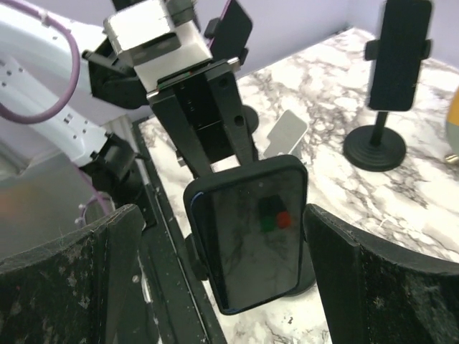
Starting from the middle of the photo, should the arm slide left or right to touch the phone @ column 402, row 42?
=> right
Which way should a virtual pan shift the view, left or right, so that the phone drifts toward the edge?
=> left
Would packing the marble away shrink the tally of items left of the gripper in the camera's view?
=> no
Rotate this image 180 degrees: would the marble then appear lower than the phone?
=> no
